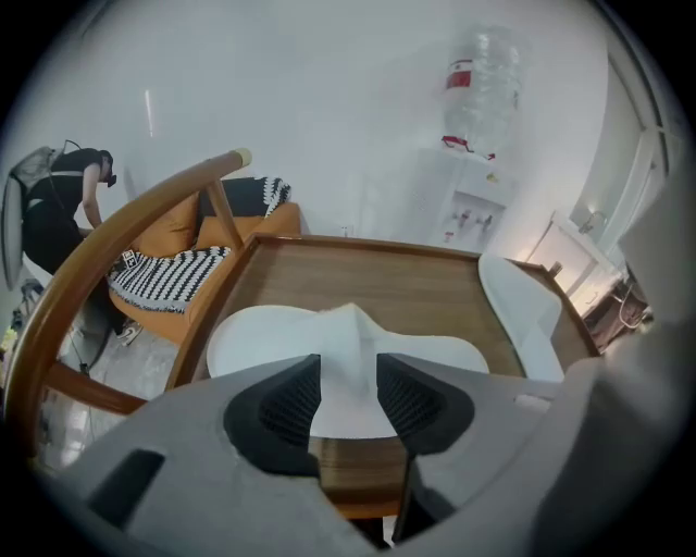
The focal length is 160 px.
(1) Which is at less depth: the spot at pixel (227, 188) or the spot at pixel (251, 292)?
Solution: The spot at pixel (251, 292).
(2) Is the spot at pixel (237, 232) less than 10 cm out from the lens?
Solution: Nope.
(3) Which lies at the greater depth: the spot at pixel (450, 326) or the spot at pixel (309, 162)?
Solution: The spot at pixel (309, 162).
